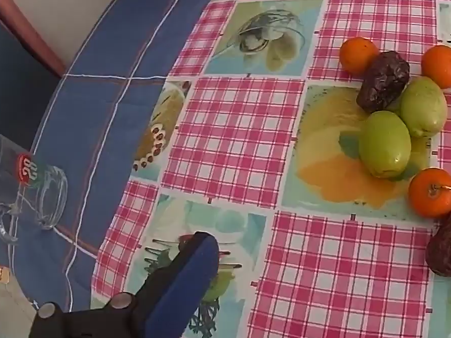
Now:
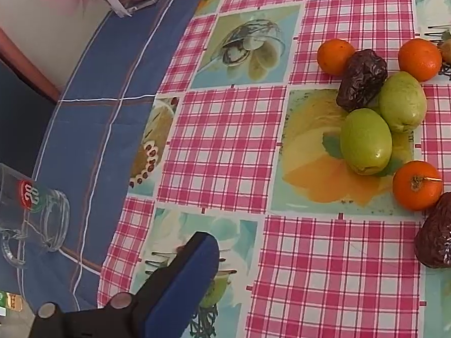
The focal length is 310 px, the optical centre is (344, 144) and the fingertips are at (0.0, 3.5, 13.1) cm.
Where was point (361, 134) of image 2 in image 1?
[382, 137]
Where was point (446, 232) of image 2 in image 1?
out of view
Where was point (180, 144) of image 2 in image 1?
[189, 130]
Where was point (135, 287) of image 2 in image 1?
[134, 281]
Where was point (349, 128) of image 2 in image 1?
[370, 129]
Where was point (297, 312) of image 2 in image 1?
[302, 311]
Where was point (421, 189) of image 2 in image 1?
[438, 197]
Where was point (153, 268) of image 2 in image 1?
[153, 257]
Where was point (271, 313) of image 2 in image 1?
[275, 311]
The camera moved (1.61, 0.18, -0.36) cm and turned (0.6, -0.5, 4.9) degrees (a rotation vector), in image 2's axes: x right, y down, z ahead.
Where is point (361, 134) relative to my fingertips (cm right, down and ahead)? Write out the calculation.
In image 1: (382, 137)
Lens distortion: small
With the camera's turn undone = (382, 137) rotated by (-0.6, 0.5, -4.9) degrees = (384, 137)
Shift in x = 384 - 361 = 23 px
Pixels from centre = 384 - 344 = 40 px
Depth = (focal length * move right - pixels from centre * move ahead) / shift = (310 * 1.61 - 40 * (-0.36)) / 23 = (499.1 - (-14.4)) / 23 = 513.5 / 23 = 22.3 cm
Right of the camera = (x - centre x) * depth / focal length = (361 - 344) * 22.3 / 310 = 1.2 cm
Down from the camera = (y - centre y) * depth / focal length = (134 - 144) * 22.3 / 310 = -0.7 cm
Offset = (right, down, depth) - fingertips = (1.2, -0.7, 22.3) - (0.0, 3.5, 13.1) = (1.2, -4.2, 9.2) cm
Between the fingers? no
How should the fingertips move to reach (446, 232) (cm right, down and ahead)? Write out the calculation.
In image 1: out of view, so can't triangulate
Estimated depth ≈ 19.1 cm
Right of the camera ≈ 6.7 cm
Down from the camera ≈ 5.8 cm
Offset = (right, down, depth) - fingertips = (6.7, 5.8, 19.1) - (0.0, 3.5, 13.1) = (6.7, 2.3, 6.0) cm
Between the fingers? no
